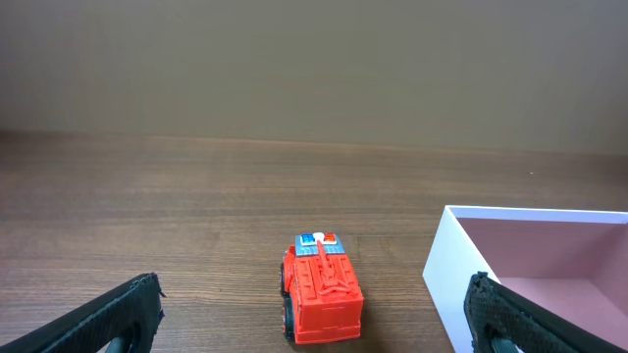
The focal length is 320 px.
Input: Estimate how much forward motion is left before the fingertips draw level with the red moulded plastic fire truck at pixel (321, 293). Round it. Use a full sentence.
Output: Counting only the direction the gripper points, the red moulded plastic fire truck at pixel (321, 293) is ahead of the jaw tips by 4 in.
